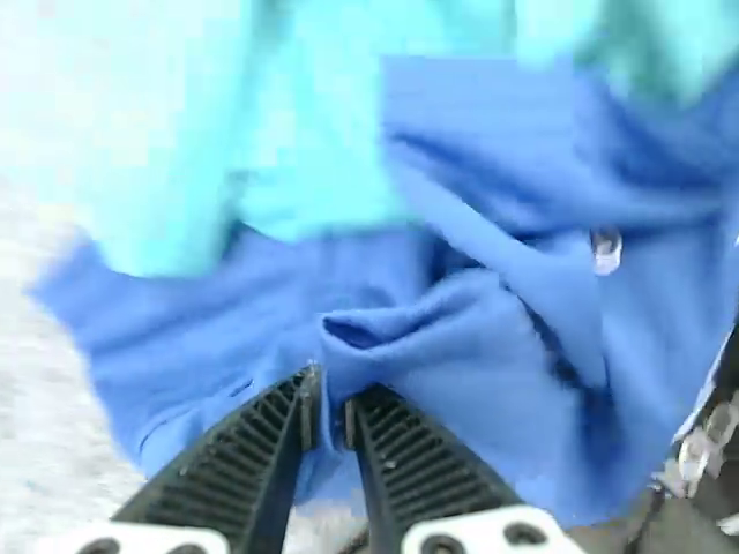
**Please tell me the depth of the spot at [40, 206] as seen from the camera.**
approximately 190 millimeters

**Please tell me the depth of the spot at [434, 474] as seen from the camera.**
approximately 90 millimeters

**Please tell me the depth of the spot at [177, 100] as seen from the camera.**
approximately 155 millimeters

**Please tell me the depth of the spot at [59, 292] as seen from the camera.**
approximately 181 millimeters

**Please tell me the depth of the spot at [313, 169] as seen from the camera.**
approximately 158 millimeters

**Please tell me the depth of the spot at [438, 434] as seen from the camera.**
approximately 100 millimeters

